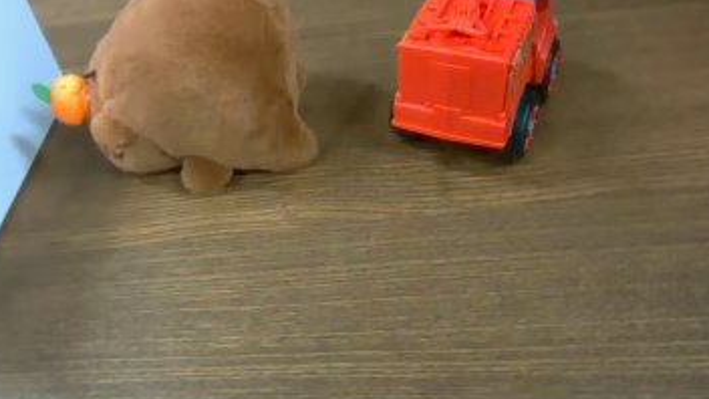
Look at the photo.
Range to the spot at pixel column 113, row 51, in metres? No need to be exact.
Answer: 0.28 metres
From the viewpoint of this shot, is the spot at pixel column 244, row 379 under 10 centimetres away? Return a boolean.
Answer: false
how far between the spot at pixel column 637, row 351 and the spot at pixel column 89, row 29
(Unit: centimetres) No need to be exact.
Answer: 38 centimetres
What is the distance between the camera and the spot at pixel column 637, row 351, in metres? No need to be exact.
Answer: 0.24 metres
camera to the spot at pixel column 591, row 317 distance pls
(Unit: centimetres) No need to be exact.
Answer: 25 centimetres
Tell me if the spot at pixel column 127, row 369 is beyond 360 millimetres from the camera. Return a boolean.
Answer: false
